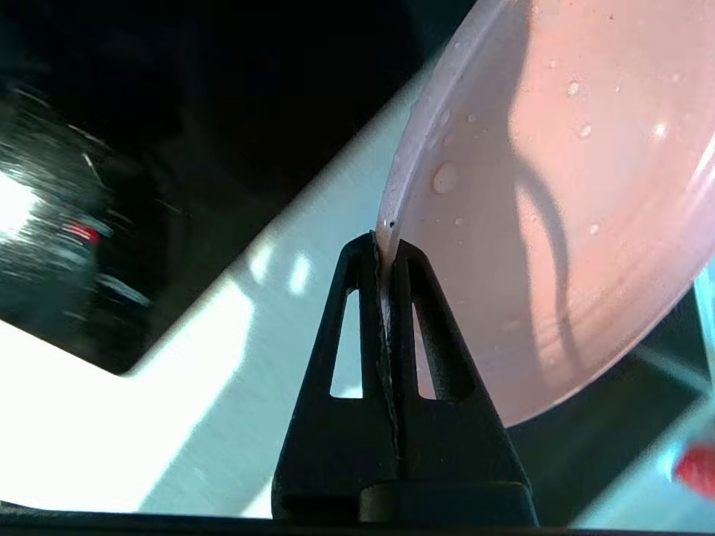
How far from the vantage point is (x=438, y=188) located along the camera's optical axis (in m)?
0.151

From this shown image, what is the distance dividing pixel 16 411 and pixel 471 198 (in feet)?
0.809

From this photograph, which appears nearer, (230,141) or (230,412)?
(230,141)

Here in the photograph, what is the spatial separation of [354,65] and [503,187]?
0.116 metres

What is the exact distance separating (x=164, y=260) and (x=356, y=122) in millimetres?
122

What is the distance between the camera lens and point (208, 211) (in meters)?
0.237

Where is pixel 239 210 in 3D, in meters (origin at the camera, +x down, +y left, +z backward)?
(-0.030, 0.060, -0.245)

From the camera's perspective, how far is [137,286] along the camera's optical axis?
0.775ft

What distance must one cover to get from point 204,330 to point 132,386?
51 millimetres

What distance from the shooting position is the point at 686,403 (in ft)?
2.684

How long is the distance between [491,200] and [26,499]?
0.299 metres

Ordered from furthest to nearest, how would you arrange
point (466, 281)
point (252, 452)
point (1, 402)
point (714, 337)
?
point (714, 337) > point (252, 452) > point (1, 402) > point (466, 281)

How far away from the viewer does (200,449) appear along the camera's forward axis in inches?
11.87

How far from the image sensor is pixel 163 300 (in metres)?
0.246

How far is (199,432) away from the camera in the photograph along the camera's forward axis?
29.5cm

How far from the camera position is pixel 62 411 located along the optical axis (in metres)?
0.249

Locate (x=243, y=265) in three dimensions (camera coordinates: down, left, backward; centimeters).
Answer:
(-0.2, 6.2, -26.0)

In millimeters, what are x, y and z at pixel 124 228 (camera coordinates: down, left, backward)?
(-19, 109, -220)

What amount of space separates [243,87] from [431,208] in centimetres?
11.9

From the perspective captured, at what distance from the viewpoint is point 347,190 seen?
0.271 metres

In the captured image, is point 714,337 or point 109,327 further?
point 714,337

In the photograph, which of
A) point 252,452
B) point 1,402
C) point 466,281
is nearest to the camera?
point 466,281
